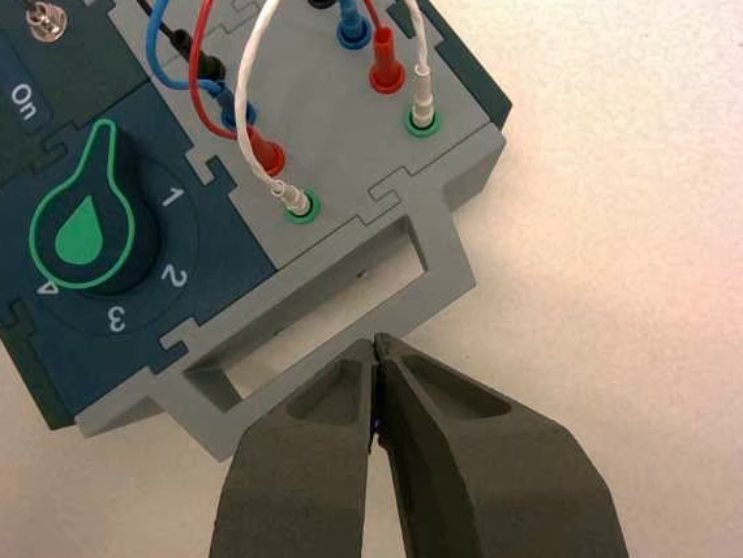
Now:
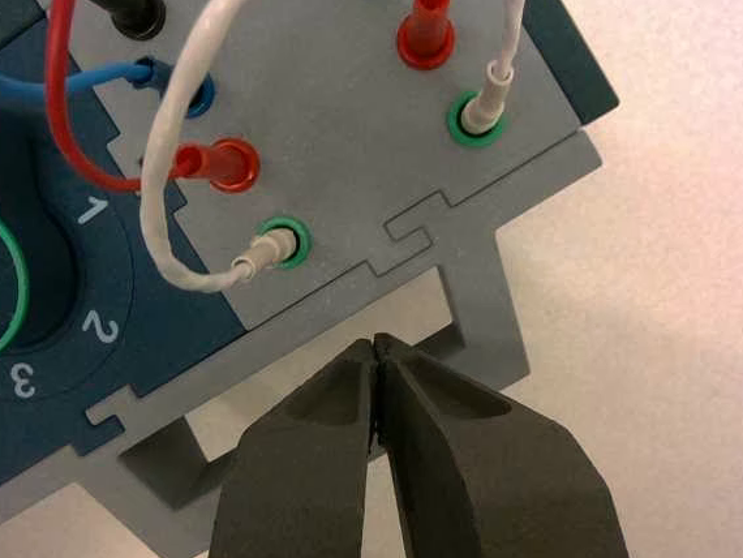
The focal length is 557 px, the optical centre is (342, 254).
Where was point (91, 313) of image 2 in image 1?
[168, 266]
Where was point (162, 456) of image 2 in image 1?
[211, 385]
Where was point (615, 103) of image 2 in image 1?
[510, 105]
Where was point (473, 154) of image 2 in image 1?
[422, 142]
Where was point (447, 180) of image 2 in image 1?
[407, 159]
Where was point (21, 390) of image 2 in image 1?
[114, 326]
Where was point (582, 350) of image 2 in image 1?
[542, 329]
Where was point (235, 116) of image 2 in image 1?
[270, 130]
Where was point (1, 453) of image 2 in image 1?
[96, 376]
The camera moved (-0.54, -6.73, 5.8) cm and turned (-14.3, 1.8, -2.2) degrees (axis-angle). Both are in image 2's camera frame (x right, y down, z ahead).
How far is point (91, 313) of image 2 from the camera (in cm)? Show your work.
In image 1: (168, 266)
Lens distortion: small
Corrected for the turn = (168, 266) rotated by (14.3, -1.8, 2.2) degrees = (146, 117)
Shift in y = 117 − 313 = -196 px
Pixels from centre = 117 − 254 = -137 px
Depth = (focal length × move down − pixels from centre × move ahead) / shift = (557 × (-6.73) − (-137) × 5.8) / (-196) = (-3748.61 − (-794.6)) / (-196) = -2954.01 / (-196) = 15.1 cm
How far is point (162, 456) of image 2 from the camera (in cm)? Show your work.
In image 1: (211, 385)
Lens distortion: small
Corrected for the turn = (211, 385) rotated by (14.3, -1.8, 2.2) degrees = (194, 239)
Shift in y = 239 − 456 = -217 px
Pixels from centre = 239 − 254 = -15 px
Depth = (focal length × move down − pixels from centre × move ahead) / shift = (557 × (-6.73) − (-15) × 5.8) / (-217) = (-3748.61 − (-87)) / (-217) = -3661.61 / (-217) = 16.9 cm
